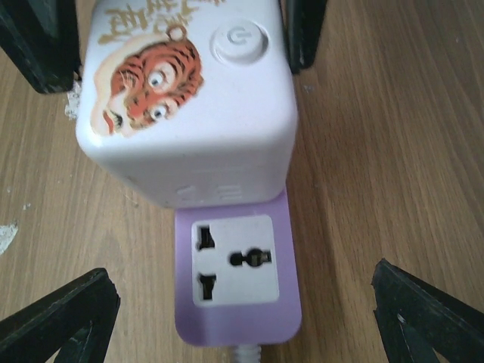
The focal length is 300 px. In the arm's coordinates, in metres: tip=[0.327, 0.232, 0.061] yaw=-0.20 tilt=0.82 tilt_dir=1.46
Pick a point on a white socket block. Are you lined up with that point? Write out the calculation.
White socket block: at (189, 110)
Where the gripper would land if lowered vertically: (249, 285)
Gap right in the image ≈ -0.009 m
Gap up in the image ≈ 0.039 m
Image right, in the arm's axes = (cos(yaw), sin(yaw)) = (cos(-0.20), sin(-0.20)) = (0.980, -0.199)
Image up, in the arm's axes = (-sin(yaw), cos(yaw)) = (0.199, 0.980)
Move = gap right × image right + gap up × image up = -0.009 × (0.980, -0.199) + 0.039 × (0.199, 0.980) = (-0.001, 0.040) m
Goal = tip + move = (0.327, 0.232) + (-0.001, 0.040) = (0.326, 0.272) m
Distance to move = √((-0.001)² + 0.040²) = 0.040 m
Lined up (within 0.02 m)? 0.040 ≥ 0.02, so no
